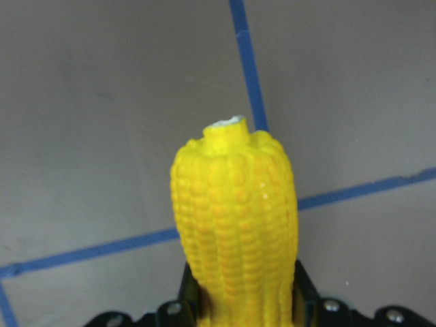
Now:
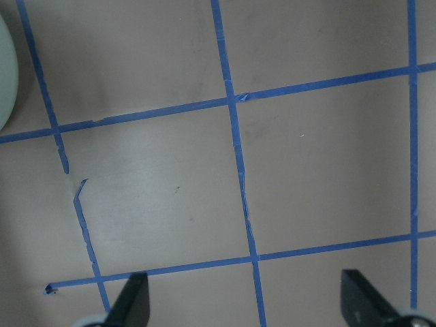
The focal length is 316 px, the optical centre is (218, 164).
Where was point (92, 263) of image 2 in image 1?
out of view
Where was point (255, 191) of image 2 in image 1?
out of view
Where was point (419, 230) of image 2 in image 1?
out of view
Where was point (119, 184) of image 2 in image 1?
out of view
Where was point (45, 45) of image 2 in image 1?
out of view
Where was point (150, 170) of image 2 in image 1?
out of view
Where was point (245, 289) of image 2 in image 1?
out of view
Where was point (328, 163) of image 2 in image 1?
out of view
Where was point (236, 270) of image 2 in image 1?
out of view
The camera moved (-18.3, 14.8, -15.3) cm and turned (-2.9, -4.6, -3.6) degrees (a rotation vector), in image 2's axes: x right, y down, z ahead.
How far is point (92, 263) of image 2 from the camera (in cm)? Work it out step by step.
Match in image 1: out of view, so can't triangulate
Depth by eye ≈ 48.8 cm
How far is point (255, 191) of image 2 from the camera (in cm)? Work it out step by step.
Match in image 1: out of view, so can't triangulate
Depth by eye ≈ 45.2 cm
